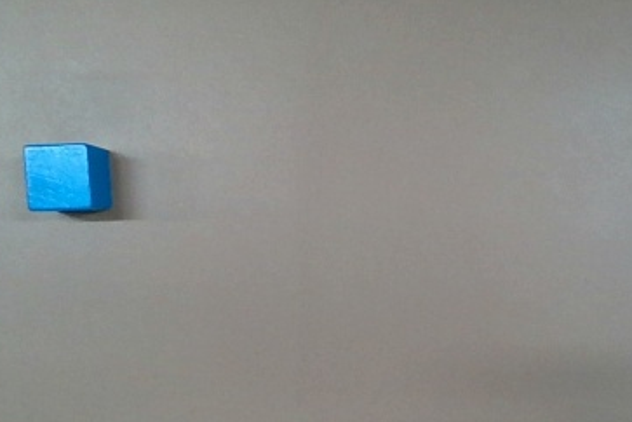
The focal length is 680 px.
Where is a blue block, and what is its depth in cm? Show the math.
Position in the image: (67, 173)
Opposite edges: (26, 180), (110, 176)
Span in pixels = √((110 - 26)² + (180 - 176)²) = 84 px
Physical span ≈ 6.1 cm
Distance from the camera = focal length · physical span / span in pixels = 680 · 6.1 / 84 = 49.4 cm
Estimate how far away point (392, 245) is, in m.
0.562
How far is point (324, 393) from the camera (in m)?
0.571
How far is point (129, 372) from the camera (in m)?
0.566
